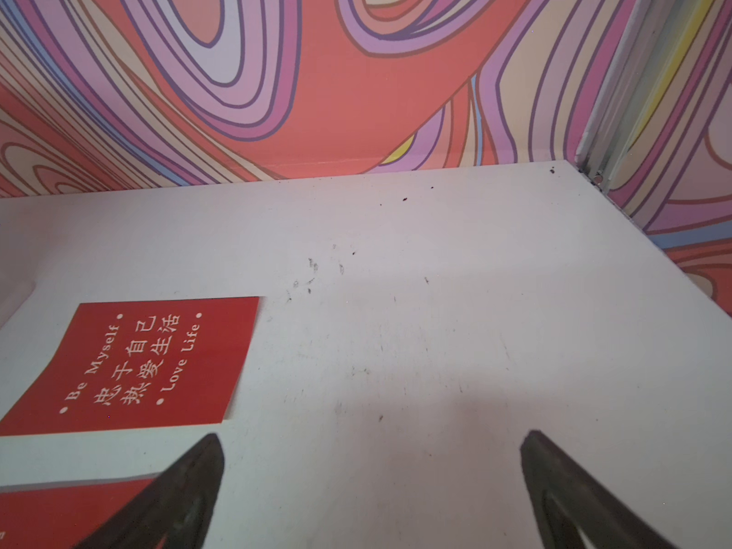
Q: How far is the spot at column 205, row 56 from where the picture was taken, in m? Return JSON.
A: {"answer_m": 0.351}
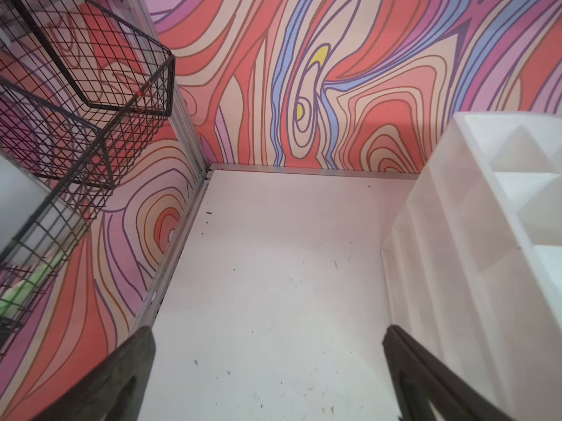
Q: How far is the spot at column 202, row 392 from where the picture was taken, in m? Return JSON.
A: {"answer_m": 0.340}
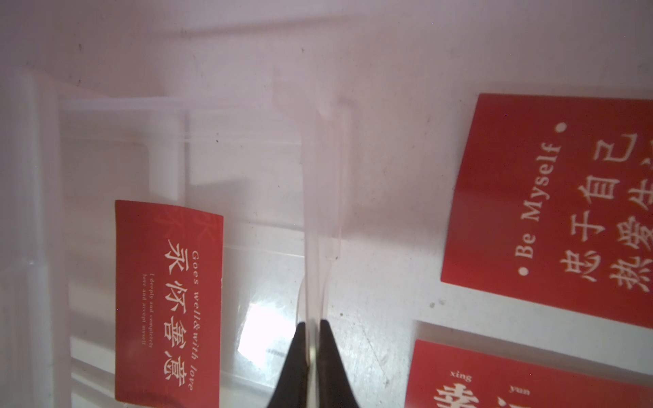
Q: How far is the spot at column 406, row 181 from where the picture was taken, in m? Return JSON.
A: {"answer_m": 0.129}
